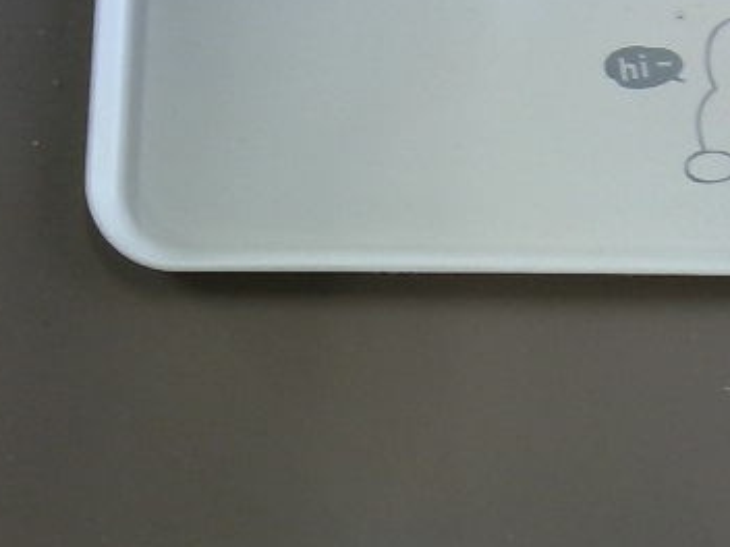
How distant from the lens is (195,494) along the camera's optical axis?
34.7 cm

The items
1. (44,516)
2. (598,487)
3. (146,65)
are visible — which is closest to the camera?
(598,487)

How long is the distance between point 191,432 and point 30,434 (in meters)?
0.060

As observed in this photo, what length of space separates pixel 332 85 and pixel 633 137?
0.113m

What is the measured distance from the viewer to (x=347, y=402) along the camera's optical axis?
346 millimetres

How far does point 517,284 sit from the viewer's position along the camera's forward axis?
34.5 centimetres

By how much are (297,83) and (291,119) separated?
14 mm

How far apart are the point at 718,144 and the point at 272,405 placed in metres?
0.188

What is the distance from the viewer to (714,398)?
329mm

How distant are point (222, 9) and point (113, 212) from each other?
89 mm

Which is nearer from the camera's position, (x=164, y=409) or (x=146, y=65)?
(x=164, y=409)

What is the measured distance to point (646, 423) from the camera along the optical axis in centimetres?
33.0

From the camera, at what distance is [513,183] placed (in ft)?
1.149

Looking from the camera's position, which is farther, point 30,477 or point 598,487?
point 30,477

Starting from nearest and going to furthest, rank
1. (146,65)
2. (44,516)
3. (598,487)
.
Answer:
(598,487) → (44,516) → (146,65)

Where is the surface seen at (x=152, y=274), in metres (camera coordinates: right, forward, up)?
(-0.079, 0.363, -0.001)

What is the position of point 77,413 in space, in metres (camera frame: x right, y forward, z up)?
(-0.105, 0.358, -0.051)

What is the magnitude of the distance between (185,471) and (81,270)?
0.085 metres

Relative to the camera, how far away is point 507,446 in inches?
13.21

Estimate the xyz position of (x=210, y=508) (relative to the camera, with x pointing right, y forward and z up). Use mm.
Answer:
(-55, 345, -85)

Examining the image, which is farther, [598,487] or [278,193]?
[278,193]

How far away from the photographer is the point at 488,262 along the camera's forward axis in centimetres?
34.1

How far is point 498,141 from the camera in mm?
354
